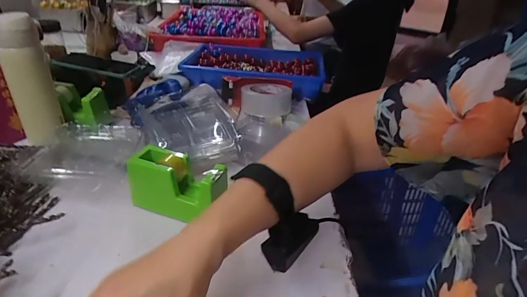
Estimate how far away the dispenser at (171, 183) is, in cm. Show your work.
Opposite edges: (127, 162), (226, 190)
Real size ~ 14.2 cm
Apparent size = sqrt((226 - 127)**2 + (190 - 162)**2) = 103 px
Focal length ~ 330 px
Distance = focal length * real size / apparent size = 330 * 14.2 / 103 = 45.5 cm
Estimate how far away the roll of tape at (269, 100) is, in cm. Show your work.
Opposite edges: (241, 100), (291, 100)
Real size ~ 11.4 cm
Apparent size = 291 - 241 = 50 px
Distance = focal length * real size / apparent size = 330 * 11.4 / 50 = 75.2 cm
